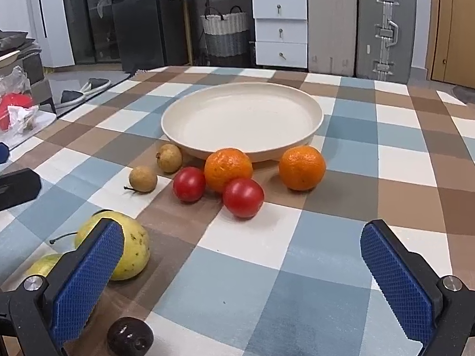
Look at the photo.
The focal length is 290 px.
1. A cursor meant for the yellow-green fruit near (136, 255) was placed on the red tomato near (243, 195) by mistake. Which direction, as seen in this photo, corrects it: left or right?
left
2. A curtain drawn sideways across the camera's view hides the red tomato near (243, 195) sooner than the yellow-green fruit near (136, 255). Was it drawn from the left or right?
right
